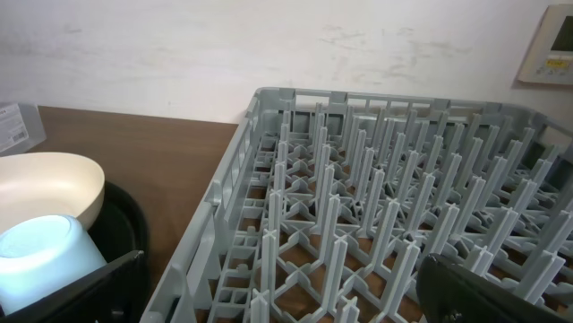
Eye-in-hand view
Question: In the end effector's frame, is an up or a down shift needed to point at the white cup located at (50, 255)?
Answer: down

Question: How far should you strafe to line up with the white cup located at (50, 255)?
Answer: left 6.5 inches

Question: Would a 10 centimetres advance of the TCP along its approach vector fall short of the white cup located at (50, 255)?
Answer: no

